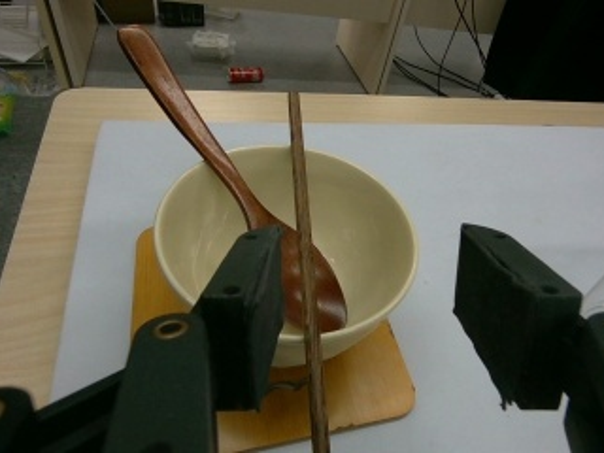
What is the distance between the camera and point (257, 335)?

0.075m

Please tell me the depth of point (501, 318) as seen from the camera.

0.077m

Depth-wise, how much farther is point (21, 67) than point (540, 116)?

1.013m

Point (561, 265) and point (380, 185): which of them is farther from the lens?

point (561, 265)

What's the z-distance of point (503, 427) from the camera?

0.206m

